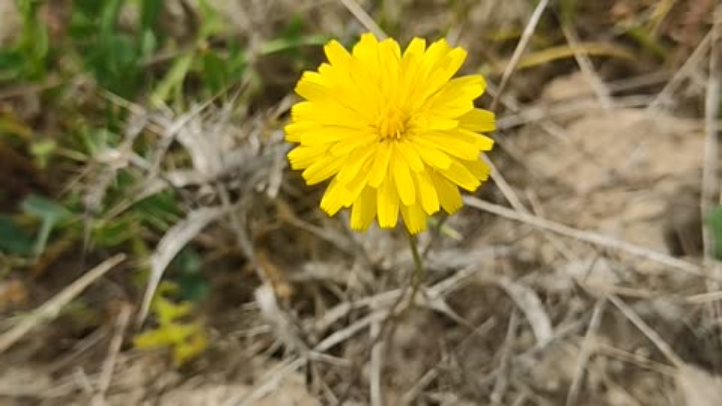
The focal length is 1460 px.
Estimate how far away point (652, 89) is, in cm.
32.0
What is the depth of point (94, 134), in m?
0.300
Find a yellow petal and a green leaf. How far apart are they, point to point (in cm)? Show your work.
Yellow petal: at (448, 145), depth ~ 23.9 cm
Green leaf: at (45, 218), depth ~ 29.6 cm
Gap in the image plane ~ 8.0 cm
Depth gap = 29.6 - 23.9 = 5.7 cm
Total distance = sqrt(gap in the image plane**2 + depth gap**2) = sqrt(8.0**2 + 5.7**2) = 9.8 cm
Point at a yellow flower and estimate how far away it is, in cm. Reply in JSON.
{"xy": [390, 131], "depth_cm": 24.3}
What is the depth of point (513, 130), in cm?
31.8
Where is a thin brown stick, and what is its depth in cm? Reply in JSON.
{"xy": [587, 238], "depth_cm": 29.3}
